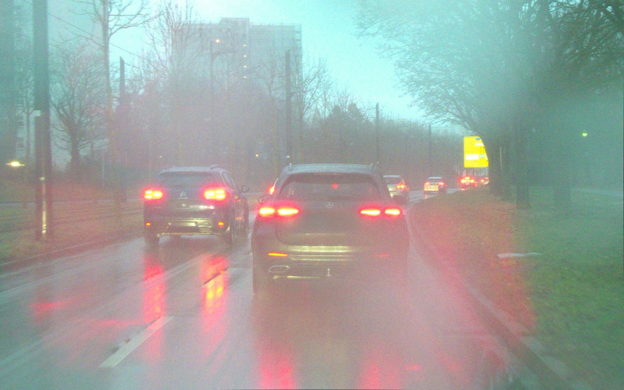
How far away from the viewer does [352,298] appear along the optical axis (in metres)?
12.2

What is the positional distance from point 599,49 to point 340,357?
18952 mm

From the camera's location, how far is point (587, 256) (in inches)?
669

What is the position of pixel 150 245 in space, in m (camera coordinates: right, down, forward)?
(-3.18, 1.08, 22.17)

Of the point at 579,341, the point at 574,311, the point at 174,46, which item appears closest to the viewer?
the point at 579,341

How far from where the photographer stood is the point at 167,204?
2212cm

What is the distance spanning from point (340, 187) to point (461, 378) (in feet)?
8.07

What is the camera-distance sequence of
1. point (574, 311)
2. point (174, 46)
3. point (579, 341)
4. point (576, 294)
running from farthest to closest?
point (174, 46) > point (576, 294) > point (574, 311) > point (579, 341)

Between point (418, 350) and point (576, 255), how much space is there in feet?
19.4

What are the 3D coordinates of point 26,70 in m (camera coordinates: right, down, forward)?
(-12.60, -5.33, 49.48)

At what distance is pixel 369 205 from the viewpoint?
40.4 ft

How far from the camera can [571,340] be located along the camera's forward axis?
9.11 metres

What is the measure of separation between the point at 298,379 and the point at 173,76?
2660cm

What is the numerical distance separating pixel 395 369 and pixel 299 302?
4.19 ft

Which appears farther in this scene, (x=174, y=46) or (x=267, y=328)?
(x=174, y=46)

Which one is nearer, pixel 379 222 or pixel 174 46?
pixel 379 222

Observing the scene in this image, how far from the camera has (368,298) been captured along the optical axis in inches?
483

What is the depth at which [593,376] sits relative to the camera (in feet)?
24.9

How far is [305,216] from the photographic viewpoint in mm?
12230

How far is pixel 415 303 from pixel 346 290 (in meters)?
0.77

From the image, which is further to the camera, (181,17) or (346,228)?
(181,17)

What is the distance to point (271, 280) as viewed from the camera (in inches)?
482

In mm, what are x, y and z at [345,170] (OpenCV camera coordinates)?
(401, -224, 12419)
